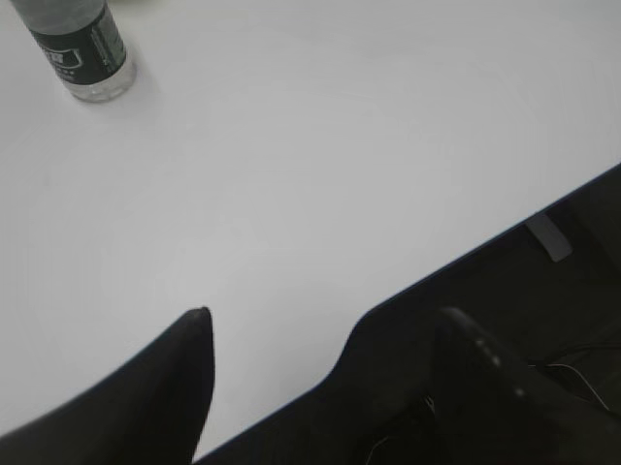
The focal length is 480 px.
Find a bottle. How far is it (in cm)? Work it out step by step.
Pixel: (76, 33)
Opposite edges: (48, 58), (112, 18)
Size in the image = sqrt((112 - 48)^2 + (58 - 18)^2) = 75 px
True size: about 5.5 cm
Distance = focal length * true size / size in the image = 480 * 5.5 / 75 = 35.2 cm
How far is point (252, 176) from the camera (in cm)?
37.2
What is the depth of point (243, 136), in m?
0.39
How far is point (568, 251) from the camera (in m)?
1.09
